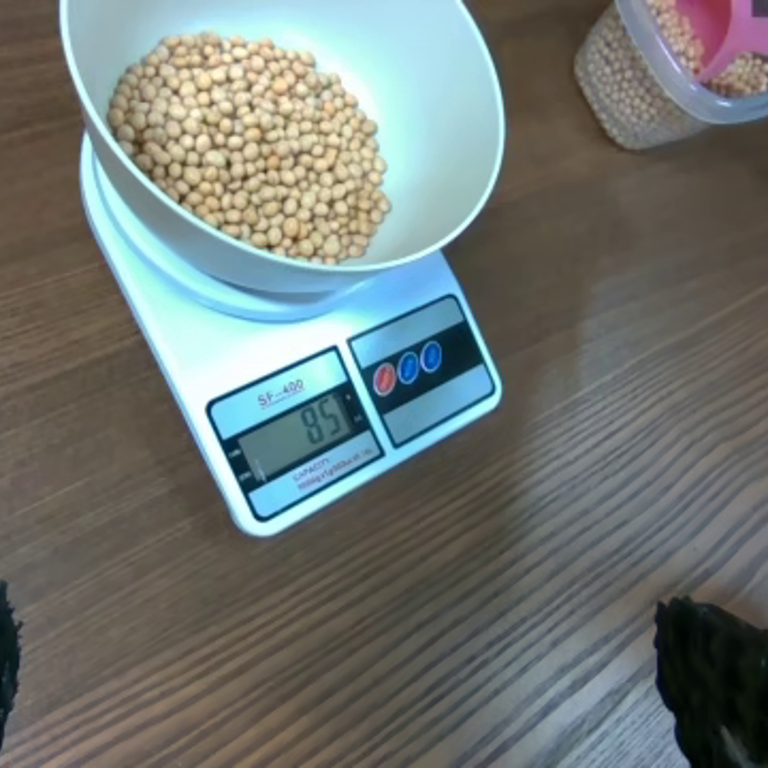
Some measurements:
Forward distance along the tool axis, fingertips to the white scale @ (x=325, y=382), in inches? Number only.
8.1
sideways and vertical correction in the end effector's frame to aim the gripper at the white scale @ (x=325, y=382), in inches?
left: 0.5, down: 2.4
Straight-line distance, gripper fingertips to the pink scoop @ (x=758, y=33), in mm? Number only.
424
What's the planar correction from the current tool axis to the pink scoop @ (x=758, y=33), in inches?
right: 8.7, up: 3.2
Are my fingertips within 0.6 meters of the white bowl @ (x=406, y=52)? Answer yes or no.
yes
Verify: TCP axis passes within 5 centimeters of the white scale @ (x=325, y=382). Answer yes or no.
no
